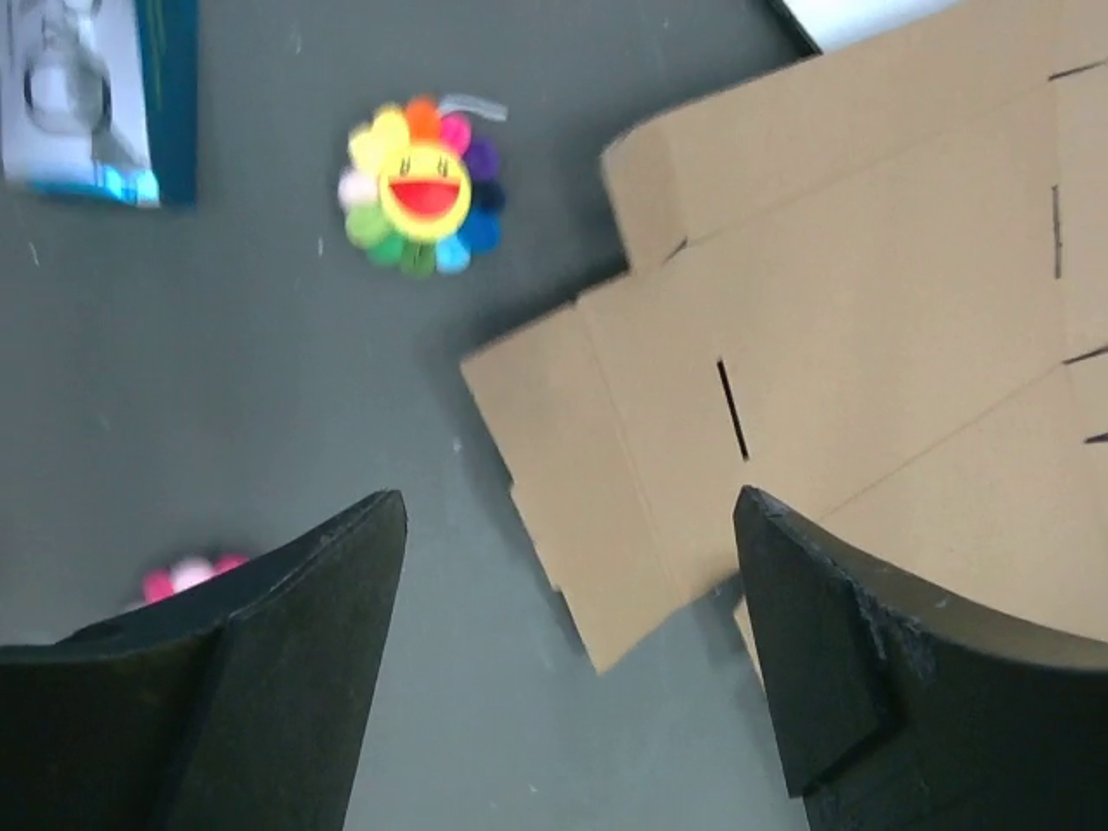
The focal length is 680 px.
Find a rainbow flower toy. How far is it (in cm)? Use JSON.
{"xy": [421, 194], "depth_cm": 28.5}
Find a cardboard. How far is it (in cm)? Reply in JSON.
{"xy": [852, 315], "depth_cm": 37.7}
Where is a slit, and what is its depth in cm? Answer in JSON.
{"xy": [721, 367], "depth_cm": 34.2}
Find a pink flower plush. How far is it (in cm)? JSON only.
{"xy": [156, 584], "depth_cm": 27.7}
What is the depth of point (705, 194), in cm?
31.3
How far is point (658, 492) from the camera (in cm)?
34.1
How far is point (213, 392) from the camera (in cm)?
28.3
